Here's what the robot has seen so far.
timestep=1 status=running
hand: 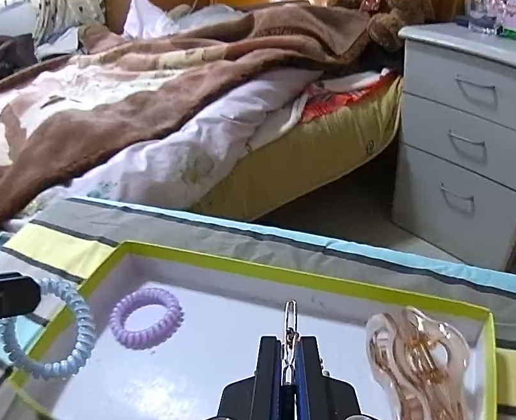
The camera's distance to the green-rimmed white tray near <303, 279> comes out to 254 millimetres.
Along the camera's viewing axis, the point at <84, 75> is 1234 millimetres out.
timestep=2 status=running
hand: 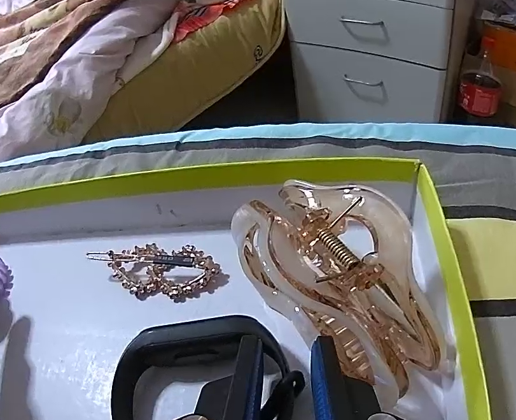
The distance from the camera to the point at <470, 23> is 814 millimetres.
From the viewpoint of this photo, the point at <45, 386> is 136 millimetres away.
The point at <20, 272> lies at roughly 182 millimetres from the camera.
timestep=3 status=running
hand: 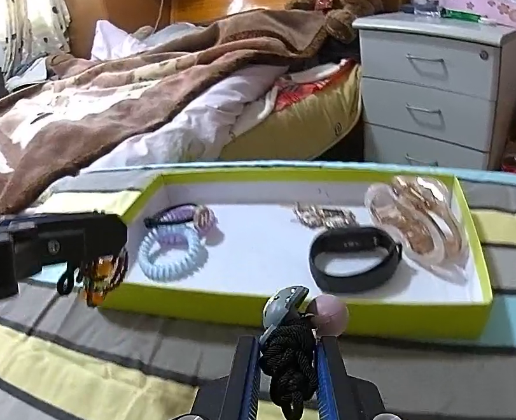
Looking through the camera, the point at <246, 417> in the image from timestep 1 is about 81 millimetres away.
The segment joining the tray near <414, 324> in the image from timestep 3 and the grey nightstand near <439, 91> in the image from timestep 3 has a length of 851 millimetres.
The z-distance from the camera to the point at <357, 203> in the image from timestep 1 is 1206 millimetres.
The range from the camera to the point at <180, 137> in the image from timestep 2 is 239 millimetres.
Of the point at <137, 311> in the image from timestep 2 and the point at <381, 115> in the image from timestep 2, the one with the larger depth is the point at <381, 115> in the image from timestep 2.
